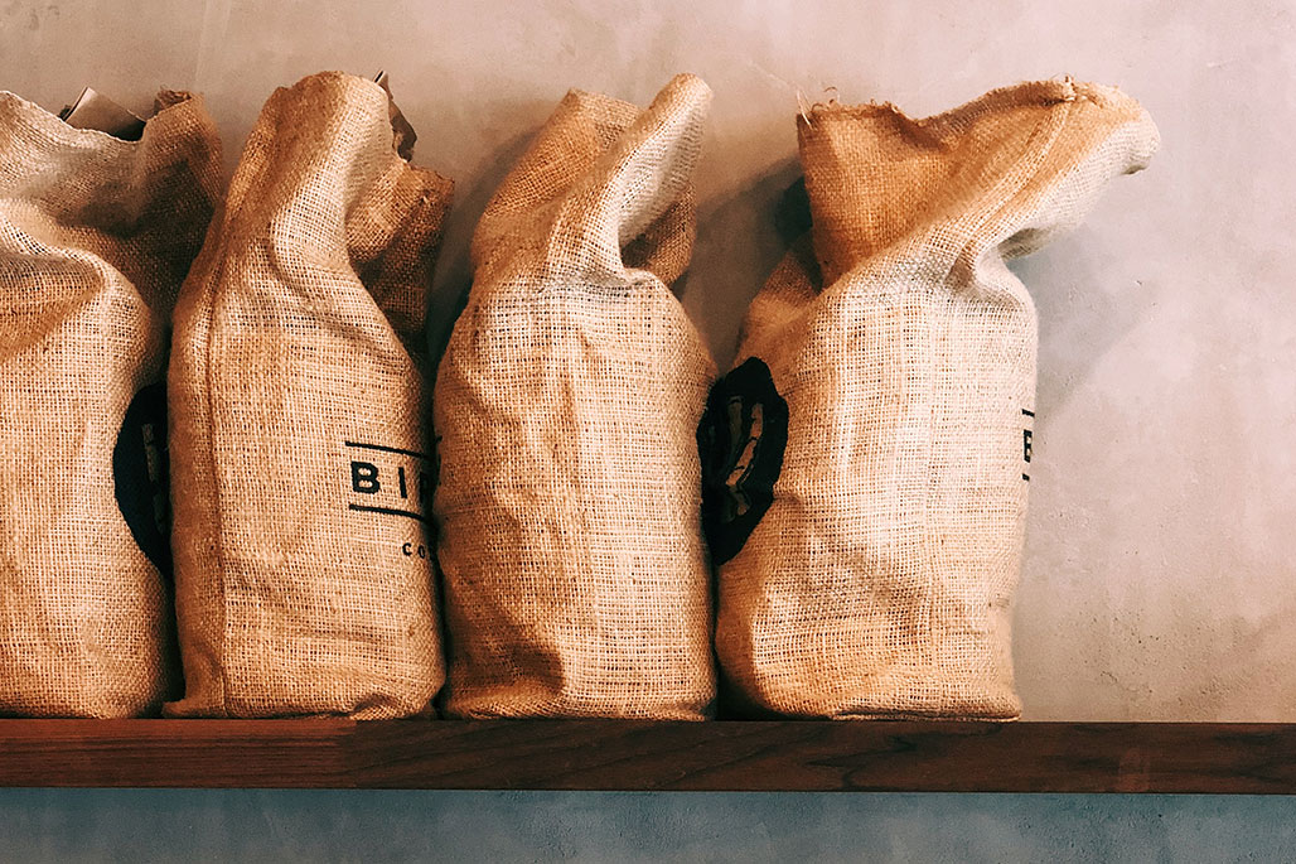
Give me the direct distance from the jute sack located at 308,420 to the point at 560,675.
around 7.7 inches
Give me the direct distance from the point at 332,121 to the point at 760,92.
around 11.7 inches
What's the range from the camera to the jute sack located at 308,420?
around 38.3 inches
closest to cam between the point at 760,92 and the point at 332,121?
the point at 332,121
90 inches — is the point at 1256,409 closer than that to the camera?
yes
Estimate the distance from the camera to the point at 560,675.
around 37.4 inches
